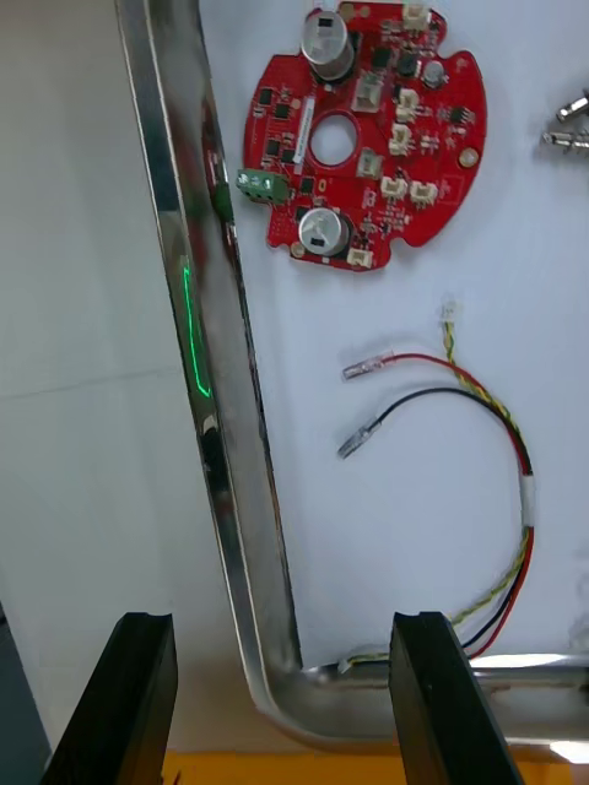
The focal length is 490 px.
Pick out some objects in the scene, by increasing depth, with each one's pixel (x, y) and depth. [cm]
- red circuit board: [448, 139], 16.8 cm
- silver metal connector: [374, 363], 20.4 cm
- silver metal connector: [365, 432], 21.1 cm
- silver metal tray: [539, 702], 21.7 cm
- wire harness: [508, 586], 22.0 cm

